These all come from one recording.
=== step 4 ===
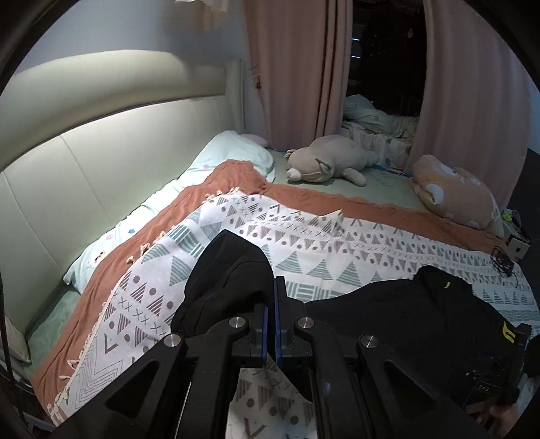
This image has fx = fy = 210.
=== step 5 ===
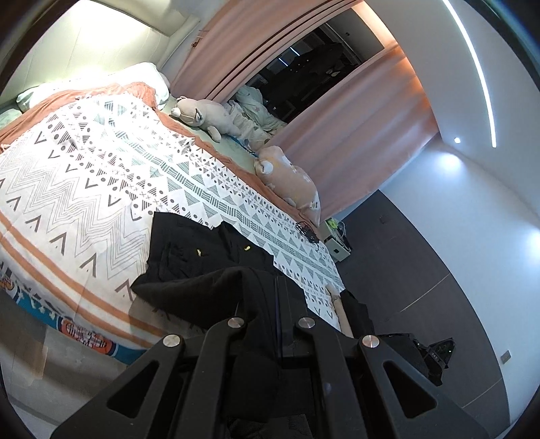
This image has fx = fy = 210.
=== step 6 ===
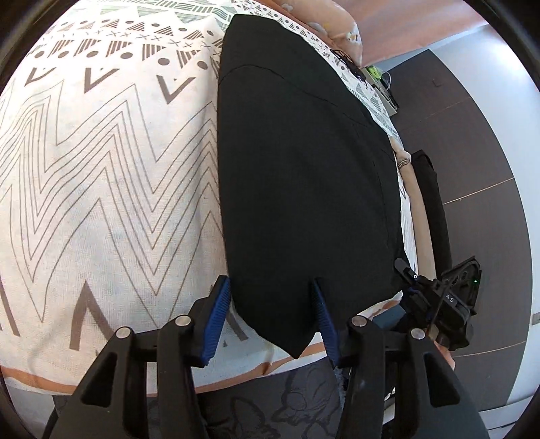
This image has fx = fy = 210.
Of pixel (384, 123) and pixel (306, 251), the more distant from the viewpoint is pixel (384, 123).
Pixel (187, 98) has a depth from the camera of 0.14 m.
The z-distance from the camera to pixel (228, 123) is 0.13 m.
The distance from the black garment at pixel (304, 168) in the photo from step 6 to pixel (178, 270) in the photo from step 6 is 0.11 m.
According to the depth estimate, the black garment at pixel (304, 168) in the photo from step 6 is 0.15 m from the camera.
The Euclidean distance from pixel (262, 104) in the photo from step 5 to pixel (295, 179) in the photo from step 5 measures 1.08 m.
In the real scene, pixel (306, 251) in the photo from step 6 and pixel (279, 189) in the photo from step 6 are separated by 0.05 m, point to point.
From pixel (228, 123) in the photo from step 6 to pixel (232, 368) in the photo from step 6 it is 0.17 m.
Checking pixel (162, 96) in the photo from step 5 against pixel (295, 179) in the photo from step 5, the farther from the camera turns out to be pixel (295, 179) in the photo from step 5.
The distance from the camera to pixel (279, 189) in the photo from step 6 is 0.13 m.
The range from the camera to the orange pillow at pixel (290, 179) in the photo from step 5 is 1.39 m.
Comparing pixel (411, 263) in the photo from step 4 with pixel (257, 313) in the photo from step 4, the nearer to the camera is pixel (257, 313) in the photo from step 4.
